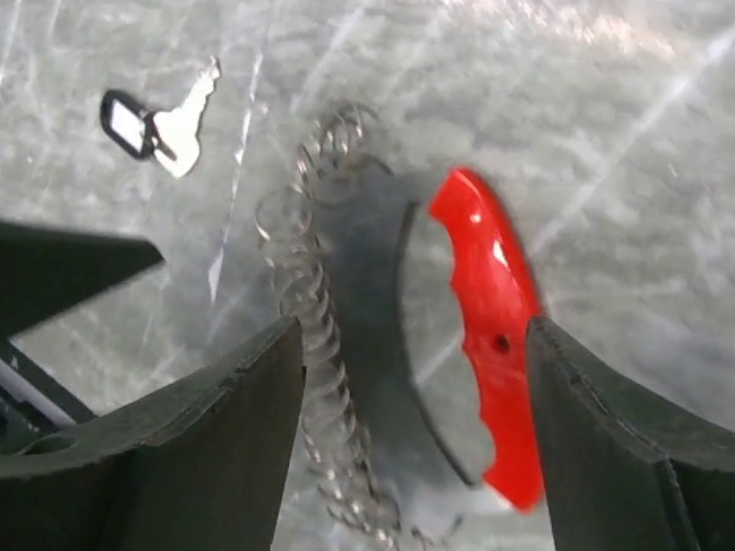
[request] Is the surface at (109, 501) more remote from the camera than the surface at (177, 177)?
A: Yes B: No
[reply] B: No
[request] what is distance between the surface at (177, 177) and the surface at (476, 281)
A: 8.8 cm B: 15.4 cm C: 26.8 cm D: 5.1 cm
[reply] B: 15.4 cm
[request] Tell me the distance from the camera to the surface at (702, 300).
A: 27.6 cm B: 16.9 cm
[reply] B: 16.9 cm
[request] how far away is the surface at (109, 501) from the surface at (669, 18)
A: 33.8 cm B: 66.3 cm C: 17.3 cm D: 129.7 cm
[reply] C: 17.3 cm
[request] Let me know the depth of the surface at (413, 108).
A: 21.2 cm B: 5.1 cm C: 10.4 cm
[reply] A: 21.2 cm
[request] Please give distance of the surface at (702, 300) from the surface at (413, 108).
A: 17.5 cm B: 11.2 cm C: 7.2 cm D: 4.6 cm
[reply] B: 11.2 cm
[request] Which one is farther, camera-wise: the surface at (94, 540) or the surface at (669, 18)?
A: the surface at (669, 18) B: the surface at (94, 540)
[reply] A: the surface at (669, 18)
